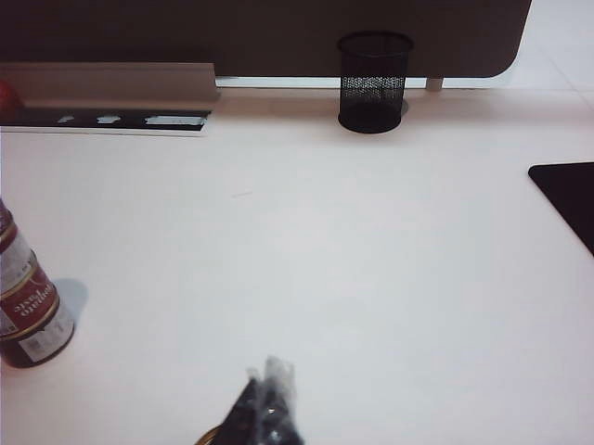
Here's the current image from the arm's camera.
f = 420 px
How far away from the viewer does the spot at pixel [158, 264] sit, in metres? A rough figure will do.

0.38 metres

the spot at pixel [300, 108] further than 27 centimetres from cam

Yes

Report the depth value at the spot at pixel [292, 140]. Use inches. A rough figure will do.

21 inches

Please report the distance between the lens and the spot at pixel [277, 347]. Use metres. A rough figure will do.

0.31 metres

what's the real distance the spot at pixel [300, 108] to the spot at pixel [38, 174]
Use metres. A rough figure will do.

0.34 metres

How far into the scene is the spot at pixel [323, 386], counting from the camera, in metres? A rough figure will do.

0.29 metres

